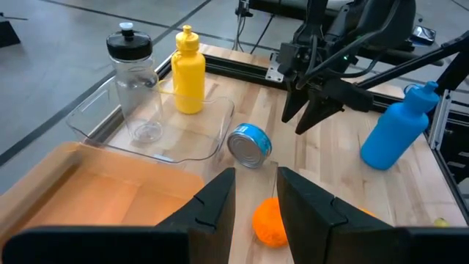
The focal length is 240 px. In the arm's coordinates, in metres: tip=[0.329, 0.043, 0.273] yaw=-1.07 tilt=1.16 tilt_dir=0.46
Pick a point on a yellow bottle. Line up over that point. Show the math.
Yellow bottle: pixel (187, 59)
Where the gripper would land: below the picture
Gap right in the picture ≈ -0.098 m
Gap up in the picture ≈ 0.394 m
Picture right, in the arm's axes = (cos(yaw), sin(yaw)) = (cos(-1.07), sin(-1.07)) = (0.480, -0.877)
Picture up, in the arm's axes = (-sin(yaw), cos(yaw)) = (0.877, 0.480)
Move = gap right × picture right + gap up × picture up = -0.098 × (0.480, -0.877) + 0.394 × (0.877, 0.480) = (0.298, 0.275) m
Goal = tip + move = (0.329, 0.043) + (0.298, 0.275) = (0.627, 0.318) m
Distance to move = √(0.298² + 0.275²) = 0.405 m
Lined up to begin with (within 0.02 m)? 0.405 ≥ 0.02, so no
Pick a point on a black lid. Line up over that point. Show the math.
Black lid: pixel (129, 42)
Where the gripper would land: below the picture
Gap right in the picture ≈ -0.169 m
Gap up in the picture ≈ 0.295 m
Picture right, in the arm's axes = (cos(yaw), sin(yaw)) = (cos(-1.07), sin(-1.07)) = (0.480, -0.877)
Picture up, in the arm's axes = (-sin(yaw), cos(yaw)) = (0.877, 0.480)
Move = gap right × picture right + gap up × picture up = -0.169 × (0.480, -0.877) + 0.295 × (0.877, 0.480) = (0.178, 0.290) m
Goal = tip + move = (0.329, 0.043) + (0.178, 0.290) = (0.507, 0.333) m
Distance to move = √(0.178² + 0.290²) = 0.340 m
Lined up to begin with (within 0.02 m)? 0.340 ≥ 0.02, so no
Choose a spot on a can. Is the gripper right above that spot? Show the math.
Can: pixel (248, 142)
Where the gripper would land: below the picture
Gap right in the picture ≈ 0.031 m
Gap up in the picture ≈ 0.237 m
Picture right, in the arm's axes = (cos(yaw), sin(yaw)) = (cos(-1.07), sin(-1.07)) = (0.480, -0.877)
Picture up, in the arm's axes = (-sin(yaw), cos(yaw)) = (0.877, 0.480)
Move = gap right × picture right + gap up × picture up = 0.031 × (0.480, -0.877) + 0.237 × (0.877, 0.480) = (0.223, 0.087) m
Goal = tip + move = (0.329, 0.043) + (0.223, 0.087) = (0.552, 0.130) m
Distance to move = √(0.223² + 0.087²) = 0.239 m
Lined up (within 0.02 m)? 0.239 ≥ 0.02, so no
